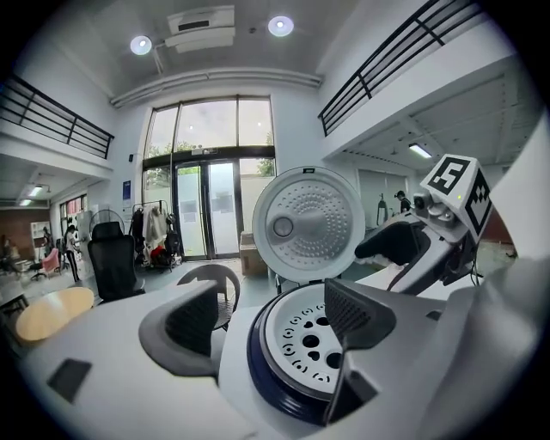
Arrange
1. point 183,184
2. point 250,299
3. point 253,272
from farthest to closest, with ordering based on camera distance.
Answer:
point 183,184 → point 253,272 → point 250,299

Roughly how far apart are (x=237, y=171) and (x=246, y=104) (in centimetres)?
222.3

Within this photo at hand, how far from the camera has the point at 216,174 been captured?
127.26 inches

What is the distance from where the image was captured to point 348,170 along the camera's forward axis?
3.607 metres

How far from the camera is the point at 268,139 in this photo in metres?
3.377

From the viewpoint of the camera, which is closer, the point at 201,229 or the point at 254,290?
the point at 254,290

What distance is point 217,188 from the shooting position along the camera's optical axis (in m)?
3.261

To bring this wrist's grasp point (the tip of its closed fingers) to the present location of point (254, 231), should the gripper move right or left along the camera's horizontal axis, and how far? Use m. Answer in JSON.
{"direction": "left", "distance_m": 0.056}

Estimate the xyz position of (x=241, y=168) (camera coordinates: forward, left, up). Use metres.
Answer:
(3.337, 0.901, 1.338)

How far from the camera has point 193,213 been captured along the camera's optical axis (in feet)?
10.433

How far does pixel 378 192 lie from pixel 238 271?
5.188 metres

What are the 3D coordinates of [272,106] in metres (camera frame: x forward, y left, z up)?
(3.119, 0.050, 3.242)

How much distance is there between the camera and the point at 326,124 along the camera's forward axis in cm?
315.3

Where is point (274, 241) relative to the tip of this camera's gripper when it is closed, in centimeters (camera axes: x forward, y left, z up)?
(20.4, 0.8, -0.4)

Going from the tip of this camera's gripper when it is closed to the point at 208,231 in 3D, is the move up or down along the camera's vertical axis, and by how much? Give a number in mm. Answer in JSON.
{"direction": "down", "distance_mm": 299}

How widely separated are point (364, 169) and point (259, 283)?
464.6 cm

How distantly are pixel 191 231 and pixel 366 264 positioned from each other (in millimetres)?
4447

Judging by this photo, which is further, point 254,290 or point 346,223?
point 254,290

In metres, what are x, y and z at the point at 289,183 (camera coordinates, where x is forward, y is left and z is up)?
(0.307, -0.035, 0.084)

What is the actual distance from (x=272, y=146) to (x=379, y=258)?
14.325ft

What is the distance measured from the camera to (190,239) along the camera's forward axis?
10.501 ft

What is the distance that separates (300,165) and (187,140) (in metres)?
3.242

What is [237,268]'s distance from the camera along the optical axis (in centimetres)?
279.9

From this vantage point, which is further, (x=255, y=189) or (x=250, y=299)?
(x=255, y=189)

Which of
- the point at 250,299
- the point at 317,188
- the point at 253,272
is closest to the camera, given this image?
the point at 317,188

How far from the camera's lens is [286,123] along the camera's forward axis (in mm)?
3197

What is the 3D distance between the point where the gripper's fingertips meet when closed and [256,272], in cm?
268.7
